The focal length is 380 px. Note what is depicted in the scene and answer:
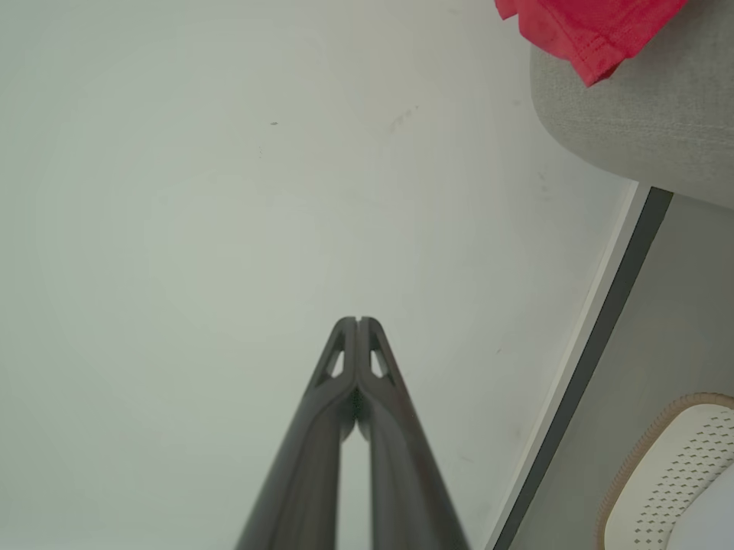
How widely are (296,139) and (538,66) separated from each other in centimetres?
30.4

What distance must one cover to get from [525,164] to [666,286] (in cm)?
29.3

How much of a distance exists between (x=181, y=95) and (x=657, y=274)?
744 mm

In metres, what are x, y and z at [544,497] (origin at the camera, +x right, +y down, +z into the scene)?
(0.393, 0.495, 0.779)

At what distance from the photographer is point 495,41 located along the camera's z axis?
0.487 meters

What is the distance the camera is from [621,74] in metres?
0.240

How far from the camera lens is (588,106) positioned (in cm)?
28.3

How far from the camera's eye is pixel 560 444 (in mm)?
750

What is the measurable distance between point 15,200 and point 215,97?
12.91 inches

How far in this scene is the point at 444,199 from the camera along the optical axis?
557mm

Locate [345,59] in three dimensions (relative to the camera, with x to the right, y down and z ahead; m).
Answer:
(-0.029, -0.272, 0.485)

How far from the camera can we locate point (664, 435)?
377 millimetres

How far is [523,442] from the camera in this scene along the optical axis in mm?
749

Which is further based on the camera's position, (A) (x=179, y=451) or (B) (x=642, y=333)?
(A) (x=179, y=451)

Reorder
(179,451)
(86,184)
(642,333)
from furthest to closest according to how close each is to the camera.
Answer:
(179,451), (642,333), (86,184)

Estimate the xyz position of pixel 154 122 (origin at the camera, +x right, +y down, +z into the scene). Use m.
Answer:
(-0.282, -0.202, 0.494)

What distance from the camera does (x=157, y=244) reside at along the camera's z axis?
553 millimetres

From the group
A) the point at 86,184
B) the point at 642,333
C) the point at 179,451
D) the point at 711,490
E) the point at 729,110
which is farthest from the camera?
the point at 179,451

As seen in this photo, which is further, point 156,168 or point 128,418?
point 128,418

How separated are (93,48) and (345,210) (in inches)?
14.60

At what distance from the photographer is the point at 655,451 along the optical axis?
1.271ft

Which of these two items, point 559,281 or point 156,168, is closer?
point 156,168

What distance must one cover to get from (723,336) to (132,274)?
842mm
